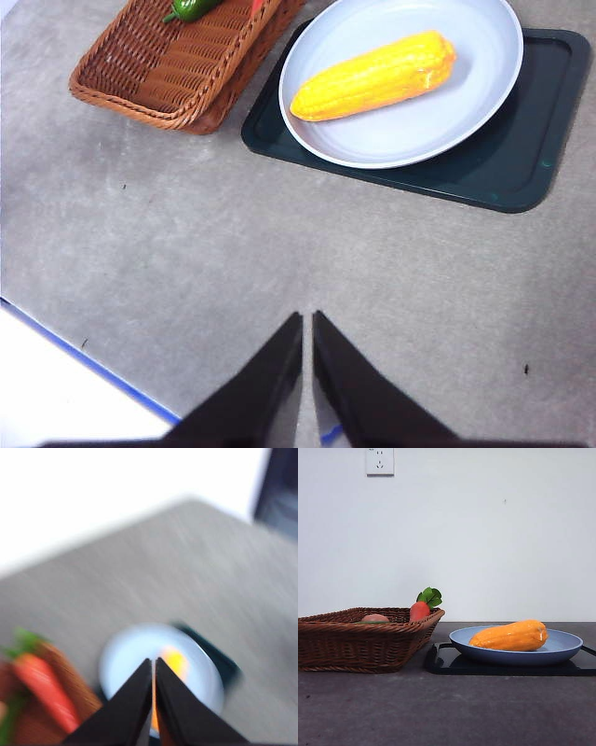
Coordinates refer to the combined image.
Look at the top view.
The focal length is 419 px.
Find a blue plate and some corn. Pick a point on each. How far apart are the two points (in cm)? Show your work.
Blue plate: pixel (484, 56), depth ≈ 33.5 cm
Corn: pixel (375, 76), depth ≈ 32.5 cm
Gap across the image ≈ 9.1 cm
Depth gap = 33.5 - 32.5 = 1.0 cm
Distance = √(gap across the image² + depth gap²) = √(9.1² + 1.0²) = 9.2 cm
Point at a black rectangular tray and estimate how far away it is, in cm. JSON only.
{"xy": [520, 139], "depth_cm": 30.9}
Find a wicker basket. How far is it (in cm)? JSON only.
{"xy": [141, 70], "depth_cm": 51.2}
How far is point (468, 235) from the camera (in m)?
0.298
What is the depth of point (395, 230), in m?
0.319
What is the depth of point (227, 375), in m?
0.320
